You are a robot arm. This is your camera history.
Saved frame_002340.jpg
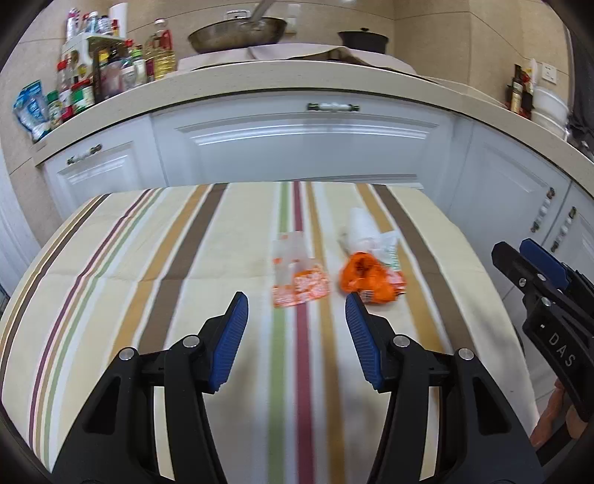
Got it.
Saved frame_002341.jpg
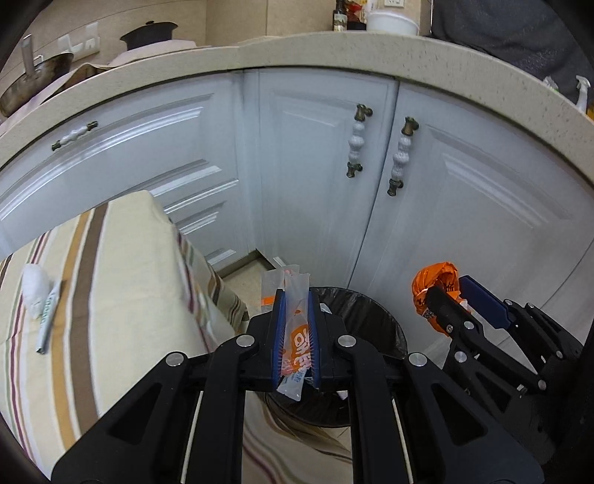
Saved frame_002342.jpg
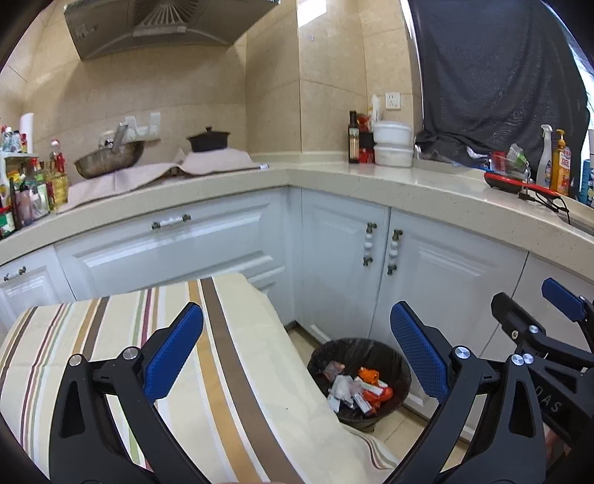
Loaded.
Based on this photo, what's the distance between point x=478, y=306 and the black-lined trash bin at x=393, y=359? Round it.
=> The segment joining point x=478, y=306 and the black-lined trash bin at x=393, y=359 has a length of 29 centimeters.
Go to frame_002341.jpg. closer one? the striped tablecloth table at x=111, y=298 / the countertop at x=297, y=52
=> In the comparison between the striped tablecloth table at x=111, y=298 and the countertop at x=297, y=52, the closer to the camera is the striped tablecloth table.
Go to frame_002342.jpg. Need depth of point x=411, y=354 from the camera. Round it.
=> Point x=411, y=354 appears at a camera distance of 8 centimeters.
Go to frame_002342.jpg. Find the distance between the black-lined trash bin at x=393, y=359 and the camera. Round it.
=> The estimated depth of the black-lined trash bin at x=393, y=359 from the camera is 55 centimeters.
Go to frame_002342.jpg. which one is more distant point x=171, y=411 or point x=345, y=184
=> Of point x=171, y=411 and point x=345, y=184, the more distant from the viewpoint is point x=345, y=184.
